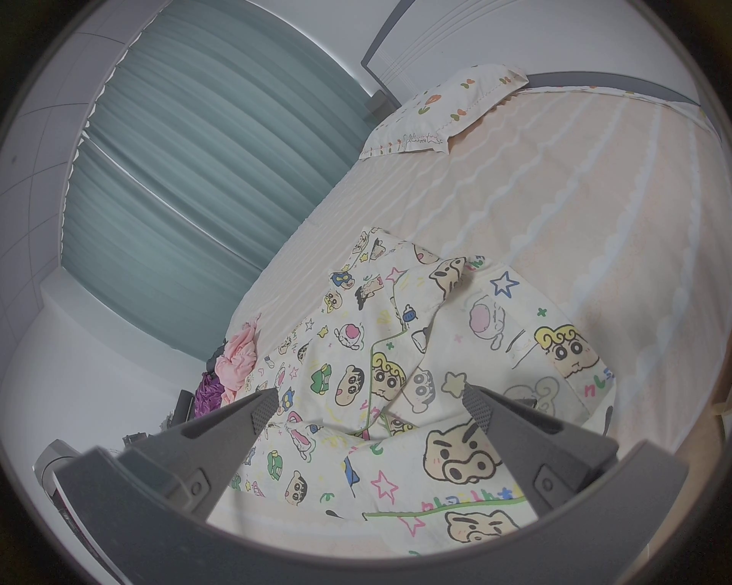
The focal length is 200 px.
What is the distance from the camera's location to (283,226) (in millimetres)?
1494

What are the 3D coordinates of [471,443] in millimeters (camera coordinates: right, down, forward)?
(59, 83, 85)

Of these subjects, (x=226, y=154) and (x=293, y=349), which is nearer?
(x=293, y=349)

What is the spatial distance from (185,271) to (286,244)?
116.9cm

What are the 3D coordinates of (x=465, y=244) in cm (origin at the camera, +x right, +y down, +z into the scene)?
(11.9, -5.8, 21.6)

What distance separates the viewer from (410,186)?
398mm

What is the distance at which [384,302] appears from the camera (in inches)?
10.24

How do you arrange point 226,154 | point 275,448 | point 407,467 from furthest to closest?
point 226,154 → point 275,448 → point 407,467

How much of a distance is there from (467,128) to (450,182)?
23.9 centimetres

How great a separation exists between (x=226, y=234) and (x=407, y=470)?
1835 millimetres

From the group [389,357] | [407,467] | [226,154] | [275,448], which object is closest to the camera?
[407,467]

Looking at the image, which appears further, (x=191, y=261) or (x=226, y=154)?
(x=191, y=261)

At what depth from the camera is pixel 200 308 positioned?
1654 mm

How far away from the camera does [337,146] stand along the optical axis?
50.45 inches

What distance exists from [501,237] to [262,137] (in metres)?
1.644

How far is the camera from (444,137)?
13.25 inches

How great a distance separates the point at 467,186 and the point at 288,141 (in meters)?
1.479

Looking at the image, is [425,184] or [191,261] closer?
[425,184]

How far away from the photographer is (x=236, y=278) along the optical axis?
5.278 feet

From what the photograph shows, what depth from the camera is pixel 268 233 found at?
1487 mm

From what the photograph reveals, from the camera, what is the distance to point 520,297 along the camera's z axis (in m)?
0.139

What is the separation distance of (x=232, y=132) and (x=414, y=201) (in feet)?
5.128

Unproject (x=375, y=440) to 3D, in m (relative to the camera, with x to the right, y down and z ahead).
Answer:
(0.008, 0.122, 0.140)
